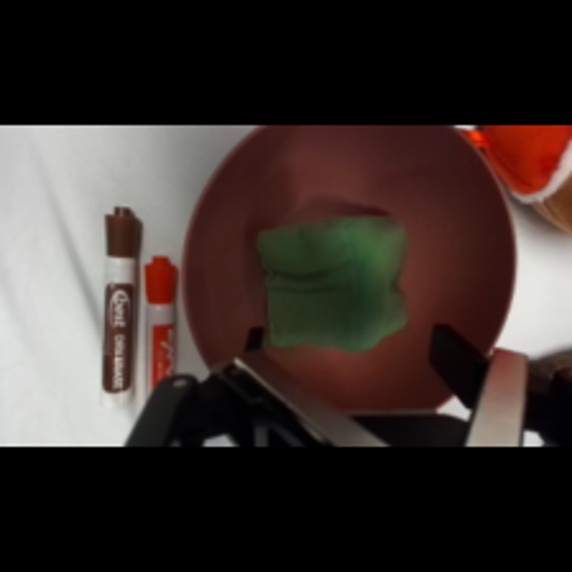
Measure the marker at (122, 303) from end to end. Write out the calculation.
Physical size ≈ 12.2 cm
Endpoints: (120, 404), (124, 208)
Apparent size = √((124 − 120)² + (404 − 208)²) = 196 px
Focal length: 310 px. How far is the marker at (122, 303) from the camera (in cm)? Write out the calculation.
Distance from the camera = focal length × physical size ÷ apparent size = 310 × 12.2 ÷ 196 = 19.3 cm
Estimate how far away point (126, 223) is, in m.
0.181
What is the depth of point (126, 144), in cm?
18.7
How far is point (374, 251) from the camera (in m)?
0.167
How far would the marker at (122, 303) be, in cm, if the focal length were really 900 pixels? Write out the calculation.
Distance from the camera = focal length × physical size ÷ apparent size = 900 × 12.2 ÷ 196 = 56.0 cm
